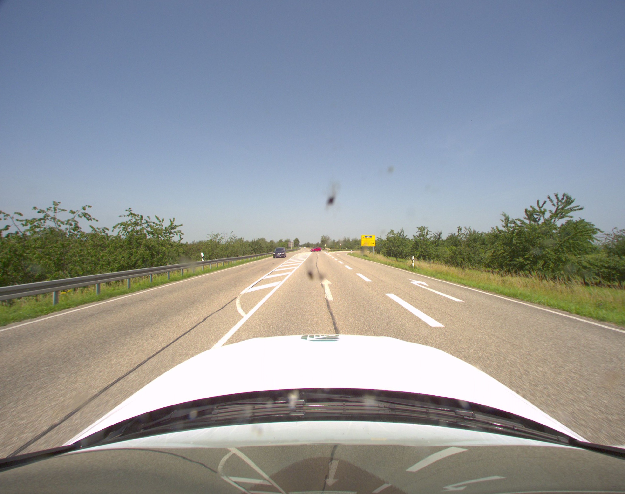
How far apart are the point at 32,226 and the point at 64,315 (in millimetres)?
12308

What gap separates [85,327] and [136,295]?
393 cm

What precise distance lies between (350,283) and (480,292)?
4.78 metres

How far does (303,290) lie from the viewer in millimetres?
8624

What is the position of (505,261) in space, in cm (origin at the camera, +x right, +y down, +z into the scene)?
(1703, 140, 2116)

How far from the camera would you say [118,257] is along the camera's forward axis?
63.1 ft

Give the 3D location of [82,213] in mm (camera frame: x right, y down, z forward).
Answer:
(-14992, -2028, 14939)

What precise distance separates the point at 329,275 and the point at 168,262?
16.2 meters

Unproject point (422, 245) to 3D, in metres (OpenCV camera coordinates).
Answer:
(17.05, -0.05, 37.73)

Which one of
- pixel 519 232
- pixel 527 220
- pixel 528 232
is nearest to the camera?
pixel 528 232

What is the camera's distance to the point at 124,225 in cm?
2004

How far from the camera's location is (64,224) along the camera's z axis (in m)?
13.9

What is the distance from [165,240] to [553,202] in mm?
35120

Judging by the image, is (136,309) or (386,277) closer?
(136,309)

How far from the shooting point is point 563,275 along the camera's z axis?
18433 mm

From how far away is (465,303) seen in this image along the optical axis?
6624 millimetres

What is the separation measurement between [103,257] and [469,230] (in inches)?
3081

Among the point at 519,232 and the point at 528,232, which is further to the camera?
the point at 519,232

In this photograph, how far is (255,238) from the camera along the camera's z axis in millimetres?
66816

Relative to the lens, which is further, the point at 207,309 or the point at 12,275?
the point at 12,275

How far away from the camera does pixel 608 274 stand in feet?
68.1

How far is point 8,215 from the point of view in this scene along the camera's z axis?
1237 centimetres

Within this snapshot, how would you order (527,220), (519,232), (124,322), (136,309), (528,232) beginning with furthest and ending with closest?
(527,220), (519,232), (528,232), (136,309), (124,322)
